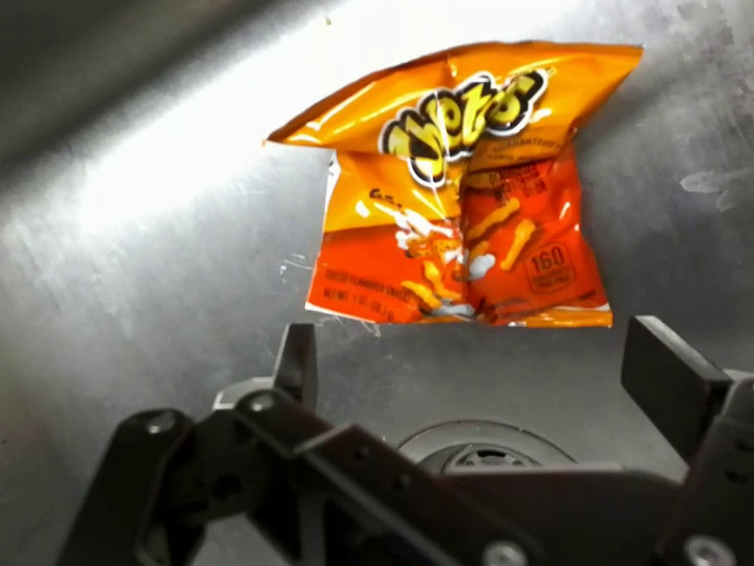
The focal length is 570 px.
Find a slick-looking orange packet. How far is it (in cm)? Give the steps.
Position in the image: (452, 242)
Endpoints: (449, 320), (456, 48)
Apparent span = √((456 − 449)² + (320 − 48)²) = 272 px
Real span ≈ 9.5 cm
Distance = focal length × real span / apparent span = 570 × 9.5 / 272 = 19.9 cm
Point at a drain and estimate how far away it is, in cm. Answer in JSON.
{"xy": [463, 445], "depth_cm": 27.2}
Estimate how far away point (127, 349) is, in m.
0.297
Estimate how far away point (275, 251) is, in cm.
26.4
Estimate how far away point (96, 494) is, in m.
0.088
